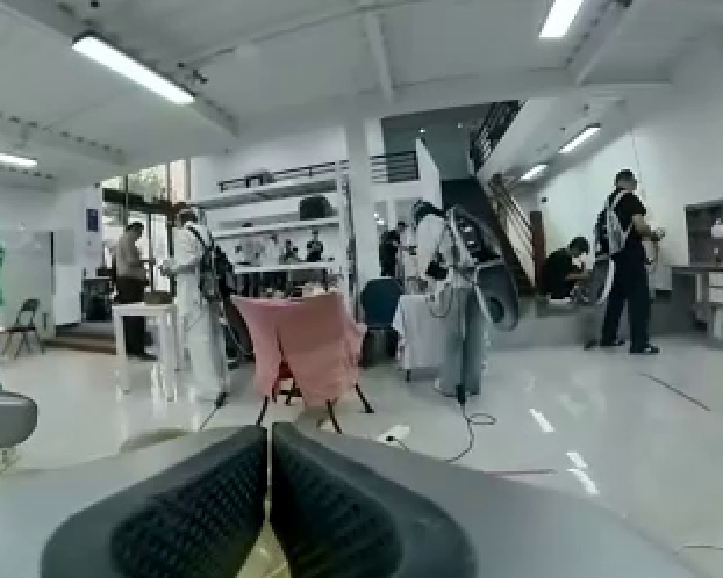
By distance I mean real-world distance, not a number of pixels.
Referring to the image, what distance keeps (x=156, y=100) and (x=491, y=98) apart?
3617mm

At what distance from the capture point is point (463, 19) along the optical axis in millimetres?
2537

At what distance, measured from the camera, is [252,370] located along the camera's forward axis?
3.425 metres

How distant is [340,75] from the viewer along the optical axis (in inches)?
127.80

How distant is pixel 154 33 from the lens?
6.539ft

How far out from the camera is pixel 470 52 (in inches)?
120.53

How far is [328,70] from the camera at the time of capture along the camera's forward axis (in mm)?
3129

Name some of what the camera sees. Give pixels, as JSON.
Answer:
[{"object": "bowl", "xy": [249, 565]}]

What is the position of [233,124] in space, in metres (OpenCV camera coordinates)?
(-1.502, -2.040, 3.835)

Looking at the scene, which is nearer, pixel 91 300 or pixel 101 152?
pixel 101 152

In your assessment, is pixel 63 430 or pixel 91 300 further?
pixel 91 300

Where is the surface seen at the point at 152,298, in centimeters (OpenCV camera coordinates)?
(-174.9, 10.8, 263.3)

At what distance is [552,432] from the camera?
194.2cm

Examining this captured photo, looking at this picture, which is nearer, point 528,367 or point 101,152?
point 528,367

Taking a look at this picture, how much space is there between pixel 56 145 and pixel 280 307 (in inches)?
155.64

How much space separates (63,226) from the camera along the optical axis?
408.8 cm

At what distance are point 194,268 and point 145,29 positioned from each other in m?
1.949

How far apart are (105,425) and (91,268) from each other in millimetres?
3725
